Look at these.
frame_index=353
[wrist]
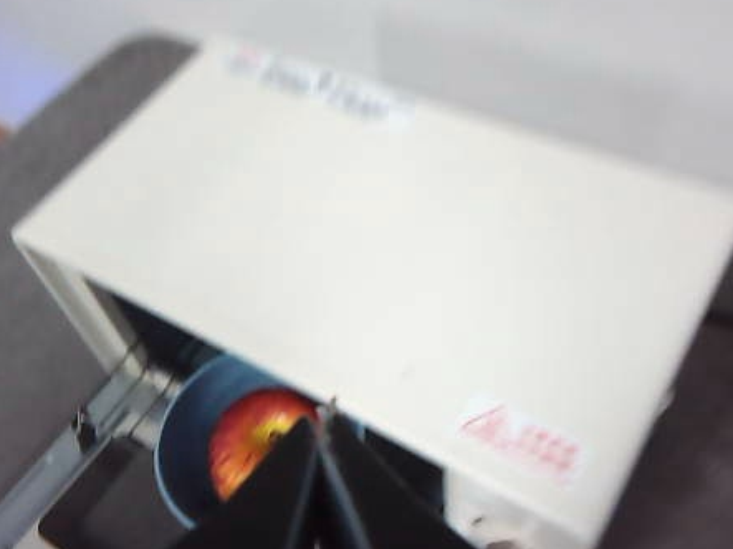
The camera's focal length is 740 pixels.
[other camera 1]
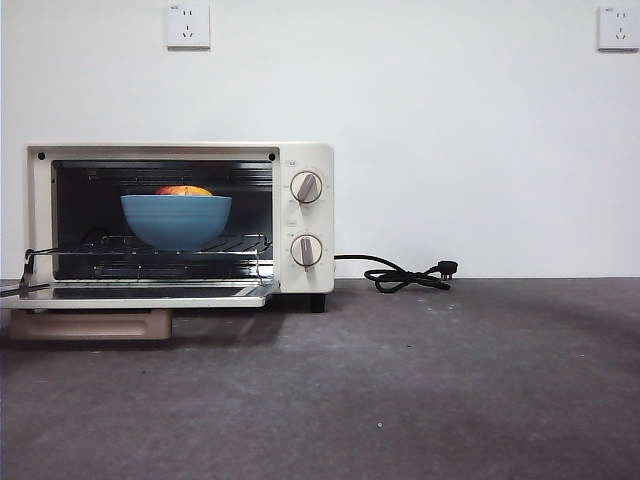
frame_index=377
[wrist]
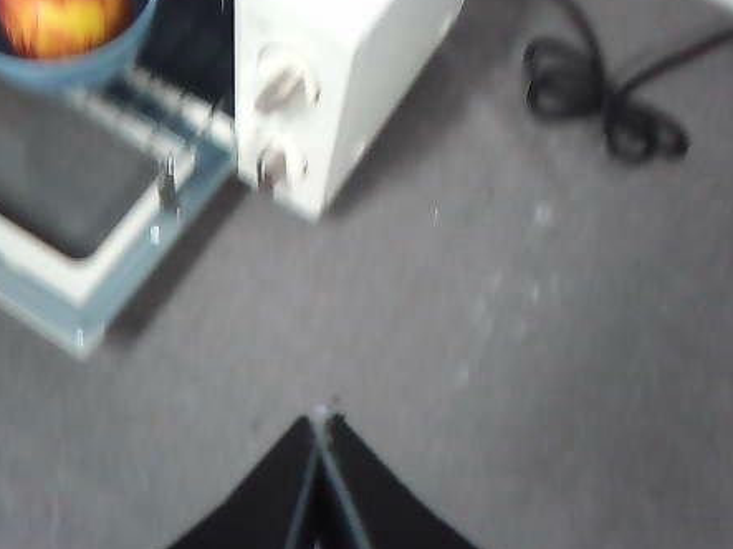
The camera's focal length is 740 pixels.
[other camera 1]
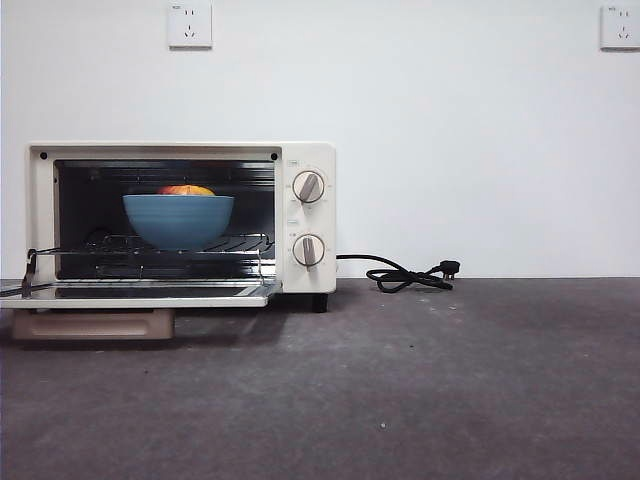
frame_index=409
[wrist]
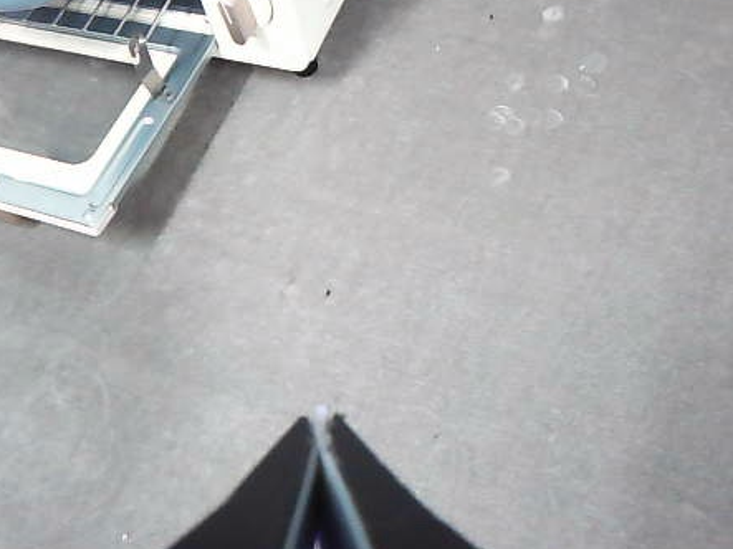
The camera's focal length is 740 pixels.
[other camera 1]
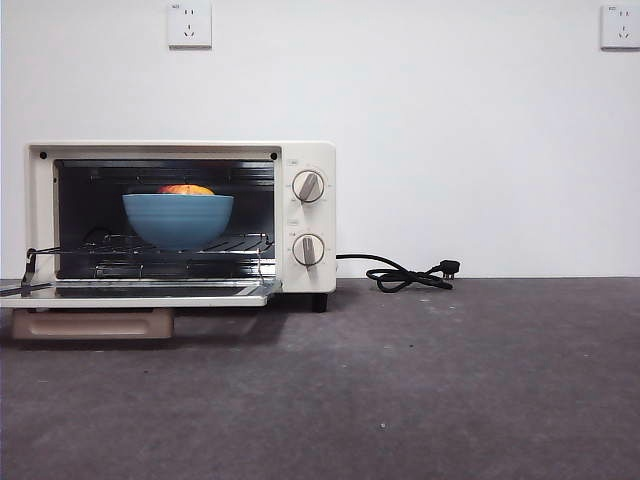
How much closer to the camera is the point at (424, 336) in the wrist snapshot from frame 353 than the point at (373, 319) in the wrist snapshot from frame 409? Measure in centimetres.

8.3

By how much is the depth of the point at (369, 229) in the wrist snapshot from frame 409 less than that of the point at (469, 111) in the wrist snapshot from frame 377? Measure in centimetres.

13.8

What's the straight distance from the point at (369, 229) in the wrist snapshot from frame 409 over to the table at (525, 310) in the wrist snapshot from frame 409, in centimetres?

10.5

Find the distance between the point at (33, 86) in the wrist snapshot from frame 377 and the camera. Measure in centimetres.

40.8

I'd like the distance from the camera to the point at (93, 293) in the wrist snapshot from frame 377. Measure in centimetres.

44.2

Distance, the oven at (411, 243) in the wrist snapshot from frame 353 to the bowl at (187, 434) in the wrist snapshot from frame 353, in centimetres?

17.1

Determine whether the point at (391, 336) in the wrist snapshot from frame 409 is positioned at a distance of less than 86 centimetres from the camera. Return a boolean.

True

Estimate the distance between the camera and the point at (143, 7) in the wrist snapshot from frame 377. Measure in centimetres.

42.2

